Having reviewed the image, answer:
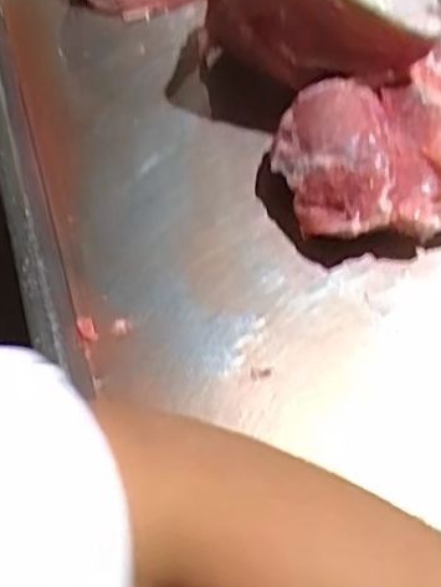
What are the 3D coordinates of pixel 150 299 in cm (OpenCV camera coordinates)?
(-6.5, 0.8, 67.8)

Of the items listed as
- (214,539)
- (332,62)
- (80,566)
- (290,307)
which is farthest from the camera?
(332,62)

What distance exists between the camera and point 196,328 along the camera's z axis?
65.8 cm

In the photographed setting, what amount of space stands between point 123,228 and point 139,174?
62 millimetres

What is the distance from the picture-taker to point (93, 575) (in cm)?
16.0

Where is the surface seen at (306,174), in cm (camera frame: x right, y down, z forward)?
(7.8, -10.5, 69.0)

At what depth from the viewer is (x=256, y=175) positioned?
0.747 meters

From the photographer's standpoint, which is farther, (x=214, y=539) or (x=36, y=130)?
(x=36, y=130)

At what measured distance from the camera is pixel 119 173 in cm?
75.7

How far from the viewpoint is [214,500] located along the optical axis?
191 mm

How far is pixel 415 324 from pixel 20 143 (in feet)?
1.424

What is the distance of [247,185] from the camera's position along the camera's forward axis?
0.741 meters

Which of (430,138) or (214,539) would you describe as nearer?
(214,539)

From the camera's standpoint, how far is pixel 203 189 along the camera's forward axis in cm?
74.7

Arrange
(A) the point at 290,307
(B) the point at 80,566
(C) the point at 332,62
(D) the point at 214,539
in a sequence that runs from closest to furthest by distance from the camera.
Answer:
(B) the point at 80,566 → (D) the point at 214,539 → (A) the point at 290,307 → (C) the point at 332,62

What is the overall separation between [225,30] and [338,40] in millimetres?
149

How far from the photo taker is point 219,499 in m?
0.191

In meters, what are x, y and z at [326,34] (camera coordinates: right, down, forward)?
(0.098, -0.236, 0.730)

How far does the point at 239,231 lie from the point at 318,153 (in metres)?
0.101

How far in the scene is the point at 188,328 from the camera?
0.658 m

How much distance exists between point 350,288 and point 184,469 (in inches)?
19.93

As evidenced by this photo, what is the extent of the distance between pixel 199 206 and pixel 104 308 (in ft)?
0.481
